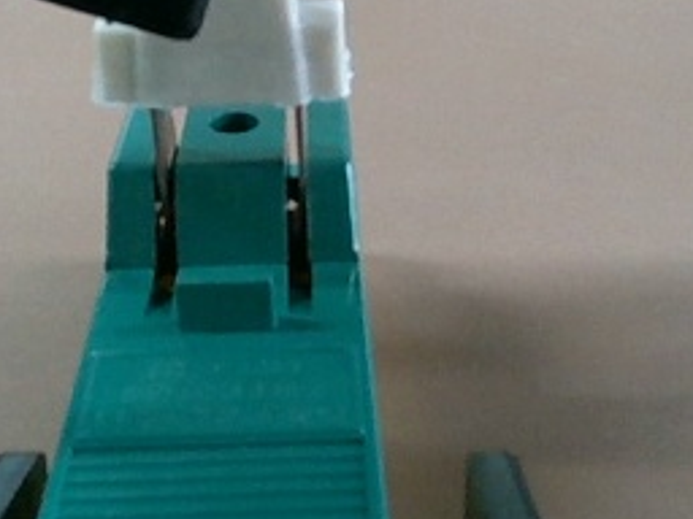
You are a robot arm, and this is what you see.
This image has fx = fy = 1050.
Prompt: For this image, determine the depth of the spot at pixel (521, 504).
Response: Its depth is about 14.2 cm.

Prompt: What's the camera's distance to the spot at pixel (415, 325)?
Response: 21.7 cm, roughly.

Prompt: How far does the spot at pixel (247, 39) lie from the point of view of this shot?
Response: The depth is 17.2 cm.

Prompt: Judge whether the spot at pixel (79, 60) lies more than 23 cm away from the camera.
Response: Yes.

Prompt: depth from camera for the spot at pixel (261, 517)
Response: It's about 13.1 cm away.

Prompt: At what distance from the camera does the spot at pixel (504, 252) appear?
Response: About 24.0 cm.

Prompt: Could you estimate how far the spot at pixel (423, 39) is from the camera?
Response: 35.7 cm from the camera.

